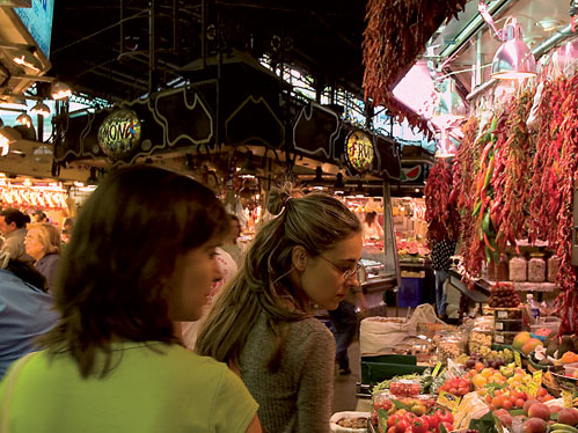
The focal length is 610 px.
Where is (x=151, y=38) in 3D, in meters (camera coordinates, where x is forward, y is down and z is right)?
(7.57, -2.17, -1.68)

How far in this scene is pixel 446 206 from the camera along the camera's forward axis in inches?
243

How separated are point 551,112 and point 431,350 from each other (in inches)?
73.1

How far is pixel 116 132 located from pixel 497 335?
5.94 metres

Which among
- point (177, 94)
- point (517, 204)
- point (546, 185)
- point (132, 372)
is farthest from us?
point (177, 94)

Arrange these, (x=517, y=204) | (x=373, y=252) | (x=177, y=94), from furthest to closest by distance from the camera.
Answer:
(x=373, y=252), (x=177, y=94), (x=517, y=204)

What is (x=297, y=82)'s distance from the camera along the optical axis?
15.9 meters

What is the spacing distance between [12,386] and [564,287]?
2489 mm

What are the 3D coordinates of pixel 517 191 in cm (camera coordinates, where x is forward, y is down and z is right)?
(377, -16, 143)

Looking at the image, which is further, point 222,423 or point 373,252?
point 373,252

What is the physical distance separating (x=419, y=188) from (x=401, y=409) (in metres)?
14.0

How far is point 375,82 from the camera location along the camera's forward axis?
3594mm

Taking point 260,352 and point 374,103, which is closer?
point 260,352

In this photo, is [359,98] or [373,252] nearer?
[373,252]

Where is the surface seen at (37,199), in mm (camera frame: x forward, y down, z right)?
(13410, -360, -5368)

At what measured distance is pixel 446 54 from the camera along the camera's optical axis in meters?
5.70

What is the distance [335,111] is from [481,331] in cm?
654

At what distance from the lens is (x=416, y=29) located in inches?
115

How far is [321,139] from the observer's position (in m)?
9.34

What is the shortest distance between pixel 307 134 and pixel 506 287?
4637 mm

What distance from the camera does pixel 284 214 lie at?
1.90m

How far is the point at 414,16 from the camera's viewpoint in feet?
9.66

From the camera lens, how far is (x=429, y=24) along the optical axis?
9.47ft
